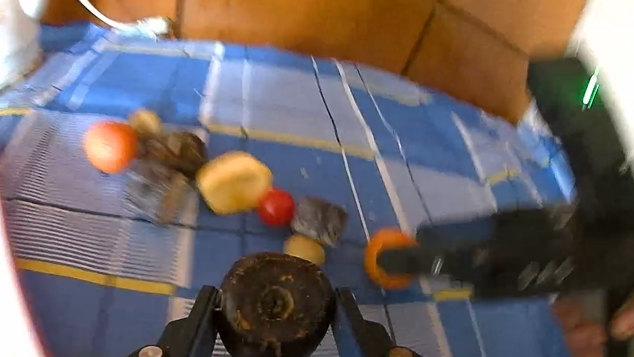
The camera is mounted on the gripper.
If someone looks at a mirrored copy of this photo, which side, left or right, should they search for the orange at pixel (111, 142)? Right
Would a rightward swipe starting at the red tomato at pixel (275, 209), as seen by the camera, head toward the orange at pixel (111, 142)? No
